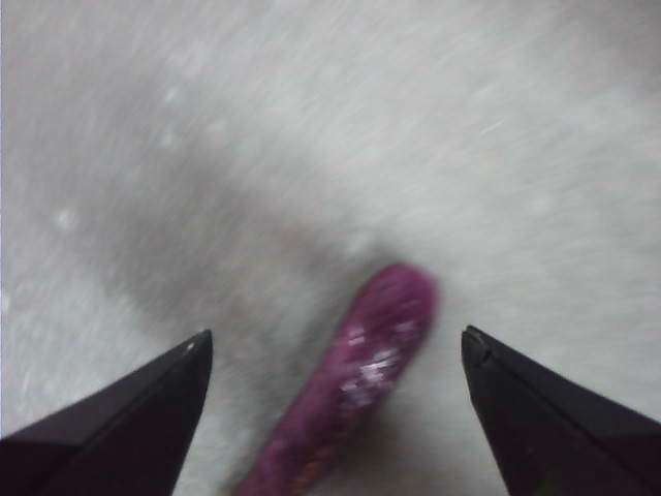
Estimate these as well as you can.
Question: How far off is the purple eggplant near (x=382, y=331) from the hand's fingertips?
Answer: 86 millimeters

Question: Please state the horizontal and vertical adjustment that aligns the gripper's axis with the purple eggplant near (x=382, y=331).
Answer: right: 20 millimeters, down: 39 millimeters

